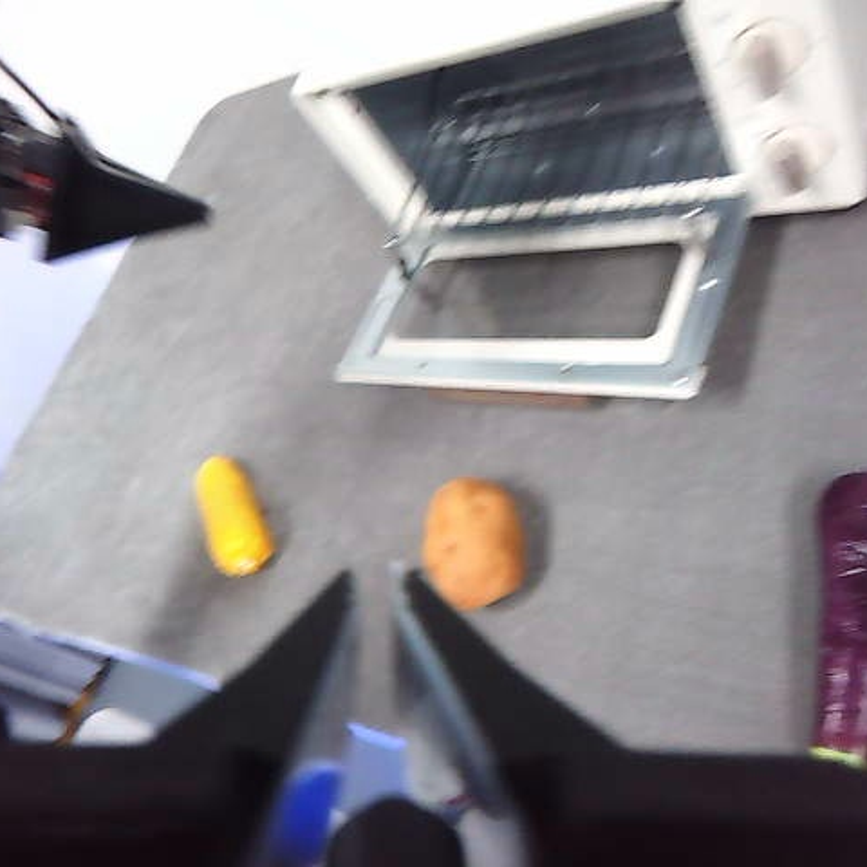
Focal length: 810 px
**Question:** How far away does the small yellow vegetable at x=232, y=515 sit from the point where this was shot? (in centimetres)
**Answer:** Approx. 66.2 centimetres

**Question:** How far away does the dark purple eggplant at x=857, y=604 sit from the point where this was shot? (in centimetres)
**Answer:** Approx. 38.5 centimetres

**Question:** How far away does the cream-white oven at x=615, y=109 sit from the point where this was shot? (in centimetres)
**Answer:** Approx. 63.7 centimetres

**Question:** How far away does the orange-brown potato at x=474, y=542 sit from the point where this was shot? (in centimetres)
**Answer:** Approx. 50.0 centimetres

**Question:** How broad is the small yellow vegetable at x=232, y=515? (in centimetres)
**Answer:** Approx. 5.0 centimetres

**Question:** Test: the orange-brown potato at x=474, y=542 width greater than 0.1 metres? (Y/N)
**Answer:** N

